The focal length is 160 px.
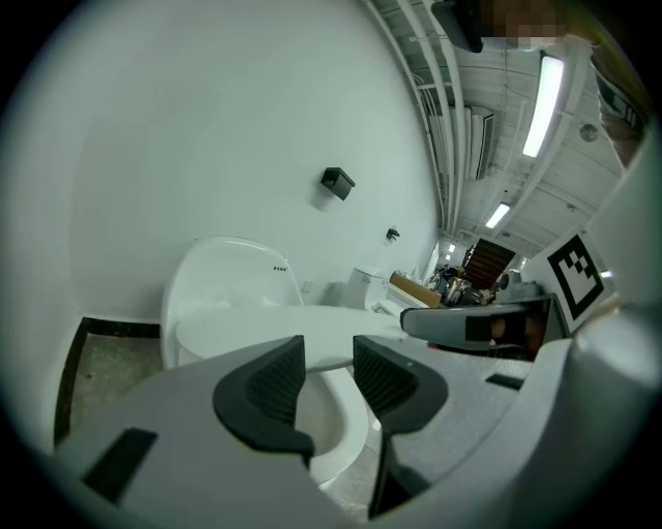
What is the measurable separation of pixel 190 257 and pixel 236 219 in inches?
14.29

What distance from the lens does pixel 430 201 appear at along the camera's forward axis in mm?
2621

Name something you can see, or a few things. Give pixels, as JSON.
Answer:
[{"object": "lid", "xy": [248, 331]}]

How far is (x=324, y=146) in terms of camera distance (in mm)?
739

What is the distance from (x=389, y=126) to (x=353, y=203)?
78.5cm

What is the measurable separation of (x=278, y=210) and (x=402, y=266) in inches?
100.29

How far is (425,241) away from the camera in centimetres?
343.4

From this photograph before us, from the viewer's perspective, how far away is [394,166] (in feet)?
4.24

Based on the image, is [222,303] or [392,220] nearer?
[222,303]

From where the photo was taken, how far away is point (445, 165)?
1976 millimetres

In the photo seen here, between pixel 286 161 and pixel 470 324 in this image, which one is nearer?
pixel 470 324

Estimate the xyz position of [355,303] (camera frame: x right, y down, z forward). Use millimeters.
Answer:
(175, 292, 1092)

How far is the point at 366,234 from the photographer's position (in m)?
1.39

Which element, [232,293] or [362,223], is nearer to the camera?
[232,293]

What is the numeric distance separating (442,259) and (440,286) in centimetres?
152.0

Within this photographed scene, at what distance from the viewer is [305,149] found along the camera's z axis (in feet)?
2.23

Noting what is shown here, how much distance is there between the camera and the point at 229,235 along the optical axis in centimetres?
60.8

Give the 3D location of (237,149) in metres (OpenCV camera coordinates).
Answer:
(-0.370, -0.450, 0.483)
